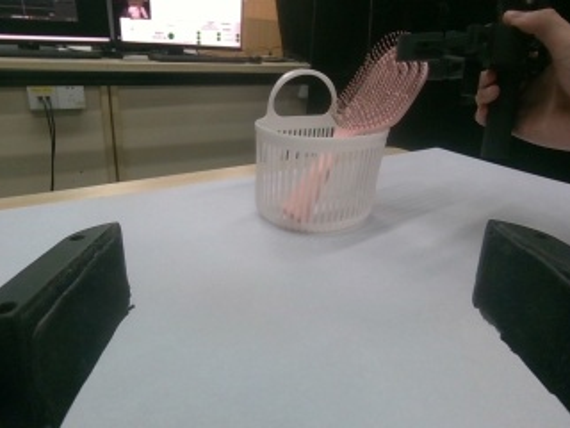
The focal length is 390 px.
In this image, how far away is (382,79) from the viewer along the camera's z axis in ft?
1.254

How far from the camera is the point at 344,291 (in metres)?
0.289

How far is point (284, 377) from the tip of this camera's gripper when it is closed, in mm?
128

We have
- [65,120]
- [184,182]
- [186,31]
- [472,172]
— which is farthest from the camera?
[186,31]

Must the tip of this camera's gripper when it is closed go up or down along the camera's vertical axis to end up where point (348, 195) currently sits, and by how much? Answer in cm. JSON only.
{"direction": "up", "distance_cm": 2.5}

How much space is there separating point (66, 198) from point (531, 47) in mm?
493

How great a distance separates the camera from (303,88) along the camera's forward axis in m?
1.704

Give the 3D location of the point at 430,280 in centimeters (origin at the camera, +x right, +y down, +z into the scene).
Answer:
(11.4, 5.3, 31.3)

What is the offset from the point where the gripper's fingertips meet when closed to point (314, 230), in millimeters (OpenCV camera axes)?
(24, 8, 254)

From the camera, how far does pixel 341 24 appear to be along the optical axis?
1.419m

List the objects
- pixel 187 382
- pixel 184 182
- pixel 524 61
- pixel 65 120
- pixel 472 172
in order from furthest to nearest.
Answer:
pixel 65 120 > pixel 472 172 > pixel 184 182 > pixel 524 61 > pixel 187 382

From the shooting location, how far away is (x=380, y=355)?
0.234m

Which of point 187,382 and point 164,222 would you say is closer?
point 187,382

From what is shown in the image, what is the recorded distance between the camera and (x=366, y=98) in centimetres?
38.6

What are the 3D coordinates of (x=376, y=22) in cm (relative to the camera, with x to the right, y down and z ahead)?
(33.7, -71.1, 145.0)

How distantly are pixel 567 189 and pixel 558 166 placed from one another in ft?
1.827

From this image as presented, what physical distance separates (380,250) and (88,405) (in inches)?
10.08

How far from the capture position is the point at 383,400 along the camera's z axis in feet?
0.669

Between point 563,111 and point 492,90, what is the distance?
0.060m

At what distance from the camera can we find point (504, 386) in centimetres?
22.2

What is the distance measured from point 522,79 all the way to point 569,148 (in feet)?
0.242

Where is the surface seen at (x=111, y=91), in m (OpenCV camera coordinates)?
(-0.624, -0.437, 1.346)

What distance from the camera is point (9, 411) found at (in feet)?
0.184

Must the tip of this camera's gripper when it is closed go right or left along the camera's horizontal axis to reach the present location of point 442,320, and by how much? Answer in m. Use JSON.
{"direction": "right", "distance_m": 0.104}

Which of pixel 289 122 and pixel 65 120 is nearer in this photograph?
pixel 289 122

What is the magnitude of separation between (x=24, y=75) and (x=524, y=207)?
134.7 cm
